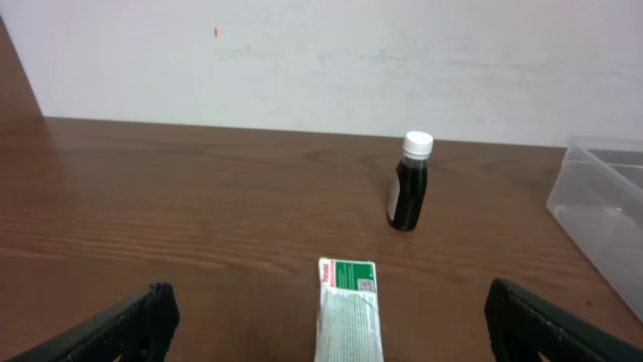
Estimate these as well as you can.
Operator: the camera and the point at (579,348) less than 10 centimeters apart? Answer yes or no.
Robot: Yes
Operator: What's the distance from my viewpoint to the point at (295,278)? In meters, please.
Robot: I'd say 0.319 meters.
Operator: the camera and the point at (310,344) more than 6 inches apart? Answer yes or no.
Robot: Yes
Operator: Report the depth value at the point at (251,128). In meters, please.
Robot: Roughly 0.628 meters from the viewpoint.
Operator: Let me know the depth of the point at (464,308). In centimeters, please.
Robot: 29.9 centimeters or so.
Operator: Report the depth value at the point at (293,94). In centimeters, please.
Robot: Depth: 59.0 centimeters.
